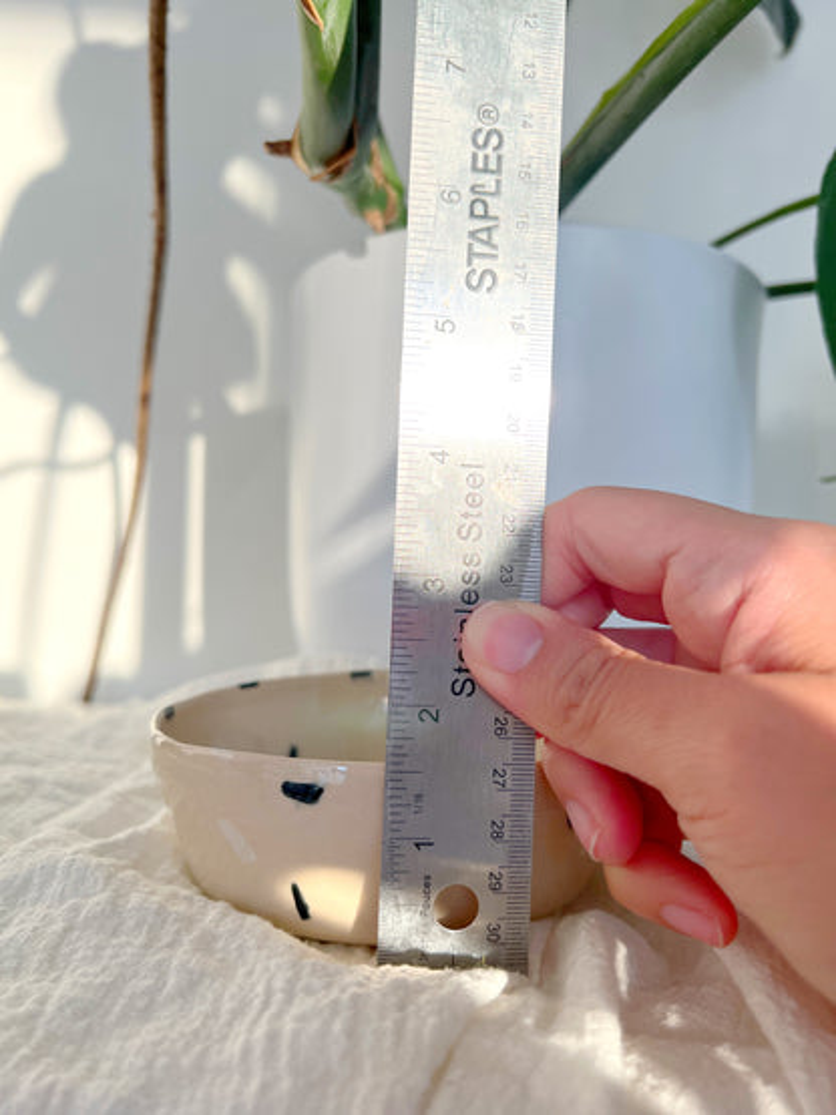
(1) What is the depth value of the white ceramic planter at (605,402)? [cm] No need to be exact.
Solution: 41
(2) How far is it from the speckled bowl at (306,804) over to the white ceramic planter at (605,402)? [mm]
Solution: 179
